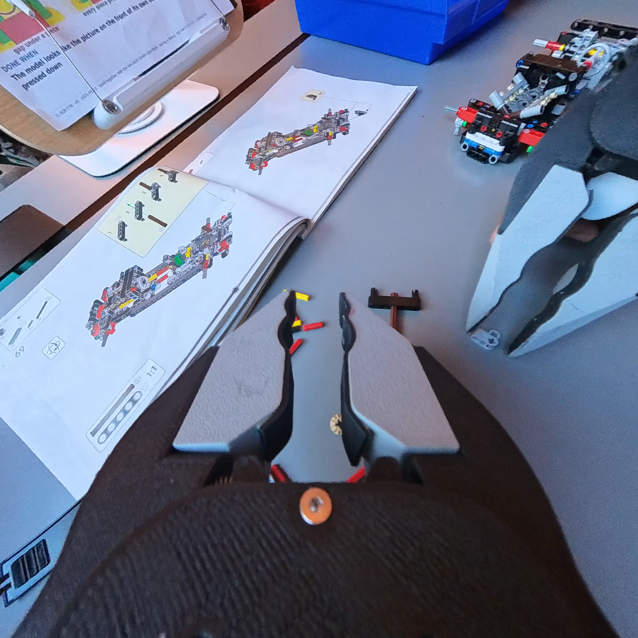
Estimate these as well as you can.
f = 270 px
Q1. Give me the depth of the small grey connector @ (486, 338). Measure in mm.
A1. about 183mm

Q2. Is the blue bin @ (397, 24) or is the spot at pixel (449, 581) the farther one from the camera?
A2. the blue bin @ (397, 24)

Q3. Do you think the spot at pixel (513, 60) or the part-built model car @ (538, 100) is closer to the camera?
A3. the part-built model car @ (538, 100)

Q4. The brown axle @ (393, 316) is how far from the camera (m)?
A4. about 0.20m

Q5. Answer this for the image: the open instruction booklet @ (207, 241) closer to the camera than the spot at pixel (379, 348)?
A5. nope

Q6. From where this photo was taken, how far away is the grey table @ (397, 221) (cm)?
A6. about 25cm

